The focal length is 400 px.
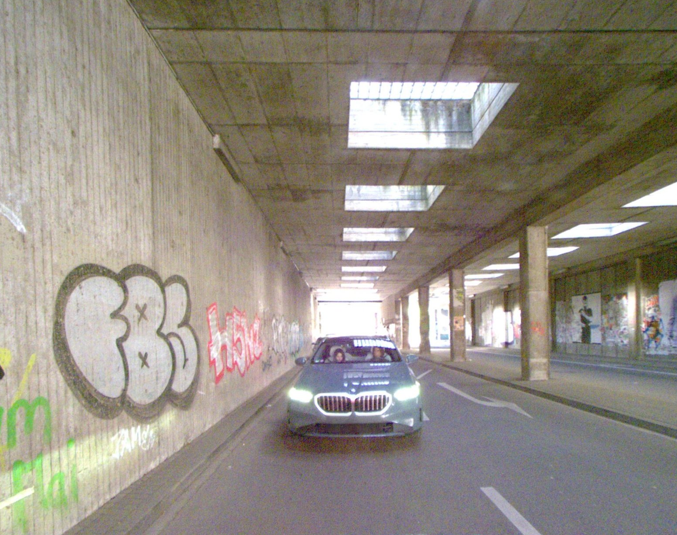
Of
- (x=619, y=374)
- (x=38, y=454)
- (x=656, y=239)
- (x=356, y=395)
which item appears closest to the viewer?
(x=38, y=454)

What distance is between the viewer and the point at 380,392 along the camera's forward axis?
510 centimetres

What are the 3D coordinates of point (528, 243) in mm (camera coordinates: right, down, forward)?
(4988, -566, 10680)

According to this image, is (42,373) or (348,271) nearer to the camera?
(42,373)

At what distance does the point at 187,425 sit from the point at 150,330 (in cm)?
161

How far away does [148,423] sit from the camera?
4175mm

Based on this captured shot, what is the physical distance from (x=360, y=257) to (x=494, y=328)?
20626mm

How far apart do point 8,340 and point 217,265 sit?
466 centimetres

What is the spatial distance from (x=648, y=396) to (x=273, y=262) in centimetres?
1078

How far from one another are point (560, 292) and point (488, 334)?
12.2 m

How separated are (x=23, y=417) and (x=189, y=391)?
2.88m

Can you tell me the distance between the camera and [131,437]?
12.5 ft

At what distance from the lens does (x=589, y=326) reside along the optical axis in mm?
21105

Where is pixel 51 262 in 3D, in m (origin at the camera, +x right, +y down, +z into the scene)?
(-2.15, -0.02, 3.06)

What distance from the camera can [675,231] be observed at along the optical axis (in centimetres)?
1436

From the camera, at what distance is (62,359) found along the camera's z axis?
9.91ft

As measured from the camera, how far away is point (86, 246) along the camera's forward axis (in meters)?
3.51

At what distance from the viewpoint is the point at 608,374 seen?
13322 millimetres

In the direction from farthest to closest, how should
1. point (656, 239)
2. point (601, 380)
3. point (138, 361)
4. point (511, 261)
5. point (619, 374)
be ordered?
point (511, 261) > point (656, 239) > point (619, 374) > point (601, 380) > point (138, 361)

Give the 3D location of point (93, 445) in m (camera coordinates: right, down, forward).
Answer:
(-2.10, 1.52, 3.23)

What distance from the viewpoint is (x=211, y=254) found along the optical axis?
22.7ft

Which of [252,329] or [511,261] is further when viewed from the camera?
[511,261]

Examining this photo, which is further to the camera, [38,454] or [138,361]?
[138,361]
